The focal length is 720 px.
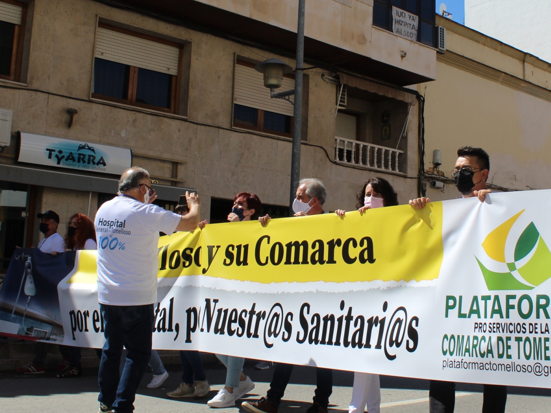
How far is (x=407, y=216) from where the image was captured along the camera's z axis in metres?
4.97

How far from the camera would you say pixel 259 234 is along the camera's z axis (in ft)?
19.8

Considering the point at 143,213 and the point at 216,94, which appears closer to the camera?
the point at 143,213

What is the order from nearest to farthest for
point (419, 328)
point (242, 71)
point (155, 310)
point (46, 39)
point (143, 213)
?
point (419, 328), point (143, 213), point (155, 310), point (46, 39), point (242, 71)

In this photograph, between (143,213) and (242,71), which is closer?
(143,213)

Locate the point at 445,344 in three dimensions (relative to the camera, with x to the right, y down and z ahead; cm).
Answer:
(106, 86, 447)

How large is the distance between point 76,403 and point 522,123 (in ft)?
71.3

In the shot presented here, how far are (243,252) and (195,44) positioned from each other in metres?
10.9

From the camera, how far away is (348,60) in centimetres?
1838

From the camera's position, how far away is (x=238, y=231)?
620cm

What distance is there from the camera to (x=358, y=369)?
16.2 ft

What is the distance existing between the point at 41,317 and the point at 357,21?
12201 mm

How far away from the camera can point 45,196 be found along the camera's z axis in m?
13.9

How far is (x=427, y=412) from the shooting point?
6.41m

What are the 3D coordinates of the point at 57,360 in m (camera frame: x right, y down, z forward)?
(-2.67, 1.89, 9.23)

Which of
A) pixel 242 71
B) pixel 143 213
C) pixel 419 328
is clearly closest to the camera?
pixel 419 328

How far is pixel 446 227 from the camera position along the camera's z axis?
4.71 meters

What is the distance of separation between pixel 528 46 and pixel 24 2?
29.3m

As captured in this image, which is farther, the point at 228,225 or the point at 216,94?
the point at 216,94

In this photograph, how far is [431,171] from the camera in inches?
828

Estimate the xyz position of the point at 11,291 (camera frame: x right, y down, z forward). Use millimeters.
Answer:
(-3176, 1014, 9066)

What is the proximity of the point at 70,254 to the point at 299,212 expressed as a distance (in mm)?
3370

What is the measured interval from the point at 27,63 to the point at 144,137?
266 cm
